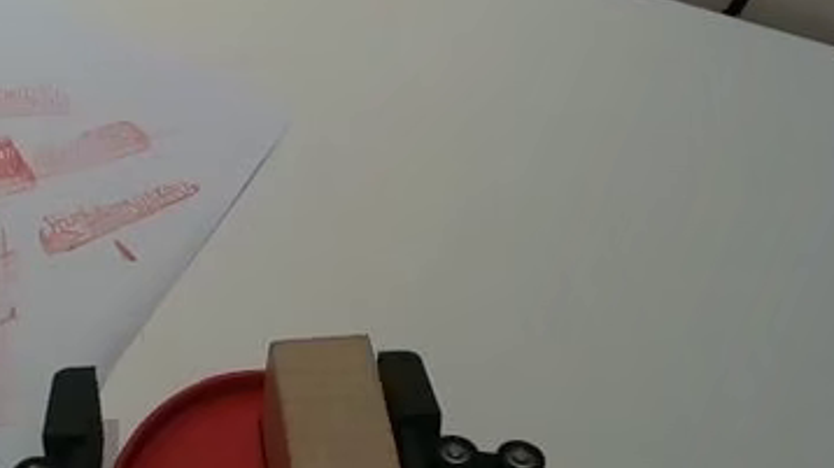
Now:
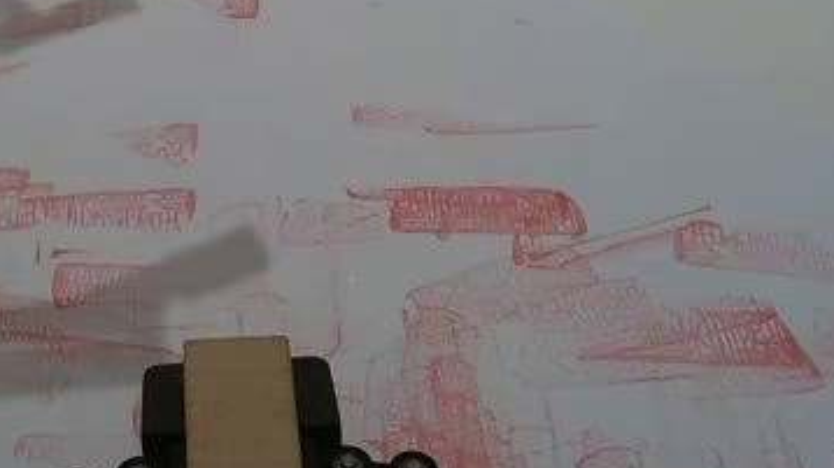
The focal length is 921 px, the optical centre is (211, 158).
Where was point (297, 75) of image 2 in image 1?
out of view
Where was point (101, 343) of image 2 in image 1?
out of view
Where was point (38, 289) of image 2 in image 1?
out of view
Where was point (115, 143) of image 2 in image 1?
out of view
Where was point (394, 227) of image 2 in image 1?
out of view
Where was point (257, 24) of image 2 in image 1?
out of view
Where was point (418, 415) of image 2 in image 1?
out of view
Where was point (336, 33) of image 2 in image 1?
out of view
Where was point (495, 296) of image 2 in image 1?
out of view
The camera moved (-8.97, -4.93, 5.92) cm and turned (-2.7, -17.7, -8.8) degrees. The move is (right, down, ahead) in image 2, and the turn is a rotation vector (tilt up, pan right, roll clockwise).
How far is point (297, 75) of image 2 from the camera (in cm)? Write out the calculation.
In image 1: out of view, so can't triangulate
Depth ≈ 23.2 cm
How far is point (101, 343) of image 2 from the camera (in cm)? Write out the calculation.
In image 1: out of view, so can't triangulate
Depth ≈ 19.3 cm
